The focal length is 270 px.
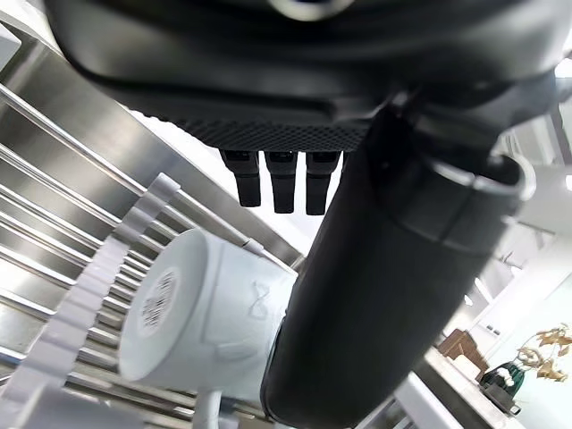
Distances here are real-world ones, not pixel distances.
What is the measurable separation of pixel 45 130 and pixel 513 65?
0.328 m

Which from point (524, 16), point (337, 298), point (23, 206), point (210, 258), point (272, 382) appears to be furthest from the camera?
point (23, 206)

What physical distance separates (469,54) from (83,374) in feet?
1.165

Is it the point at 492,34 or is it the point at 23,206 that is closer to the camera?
the point at 492,34

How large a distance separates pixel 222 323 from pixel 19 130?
264 millimetres

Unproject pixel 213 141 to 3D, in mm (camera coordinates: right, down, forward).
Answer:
(-25, -24, 75)

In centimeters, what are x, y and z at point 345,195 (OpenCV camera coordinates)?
(0.9, -0.6, 5.3)

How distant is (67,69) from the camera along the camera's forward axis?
0.233 meters

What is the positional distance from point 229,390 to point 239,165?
0.101 meters

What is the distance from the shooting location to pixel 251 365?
121 millimetres

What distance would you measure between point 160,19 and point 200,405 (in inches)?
5.37

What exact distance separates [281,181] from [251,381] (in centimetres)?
9.7

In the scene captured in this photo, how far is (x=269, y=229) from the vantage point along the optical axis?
1.216ft

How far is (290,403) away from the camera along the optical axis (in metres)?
0.075

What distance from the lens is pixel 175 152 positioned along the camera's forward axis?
0.949 ft

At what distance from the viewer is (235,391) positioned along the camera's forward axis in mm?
121

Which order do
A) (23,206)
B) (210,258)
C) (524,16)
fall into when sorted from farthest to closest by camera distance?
(23,206)
(210,258)
(524,16)

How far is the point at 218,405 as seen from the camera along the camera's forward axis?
12.4 centimetres

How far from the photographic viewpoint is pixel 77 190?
25.0cm

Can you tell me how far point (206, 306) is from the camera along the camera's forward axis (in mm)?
110

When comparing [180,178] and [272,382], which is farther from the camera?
[180,178]

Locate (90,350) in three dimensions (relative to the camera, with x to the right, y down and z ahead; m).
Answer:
(-0.204, 0.122, 0.255)
